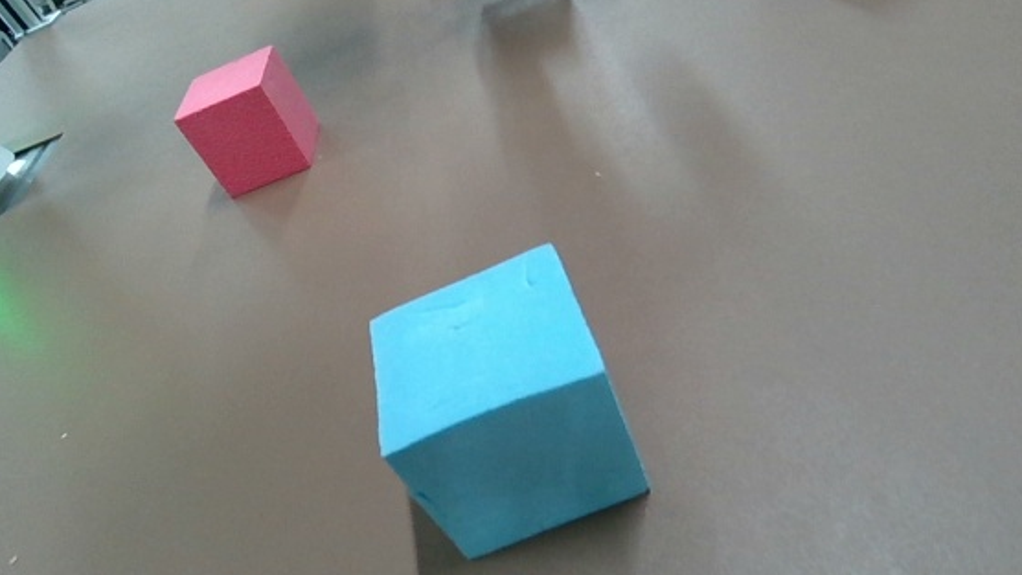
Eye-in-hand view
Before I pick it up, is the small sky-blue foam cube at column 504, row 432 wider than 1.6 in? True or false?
True.
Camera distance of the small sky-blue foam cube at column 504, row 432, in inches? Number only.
7.5
